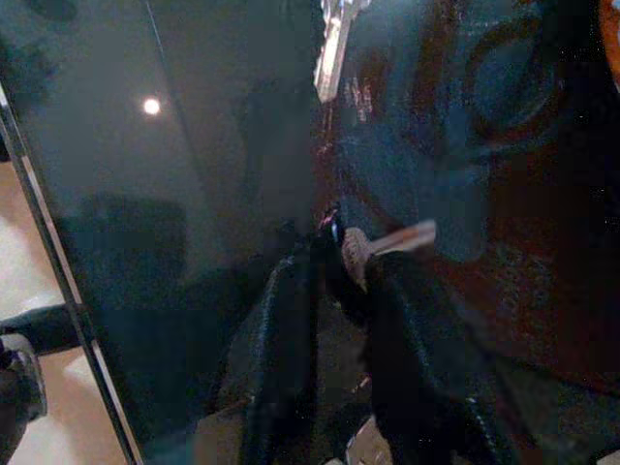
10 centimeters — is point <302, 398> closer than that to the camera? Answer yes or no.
Yes
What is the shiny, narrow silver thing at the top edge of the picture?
It looks like a metal key.
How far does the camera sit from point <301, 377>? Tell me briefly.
6.6 centimeters from the camera.
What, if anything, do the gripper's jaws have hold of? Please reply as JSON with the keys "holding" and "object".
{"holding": true, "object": "small pale metallic item, possibly a key"}
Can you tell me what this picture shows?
A black two-fingered gripper holds a small pale item above a dark, glossy, reflective surface, with a silvery key-like object near the top and a pale floor visible at the left.
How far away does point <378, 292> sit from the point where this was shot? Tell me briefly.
About 8.1 centimeters.
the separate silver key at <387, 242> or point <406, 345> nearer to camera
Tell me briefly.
Point <406, 345>, I think.
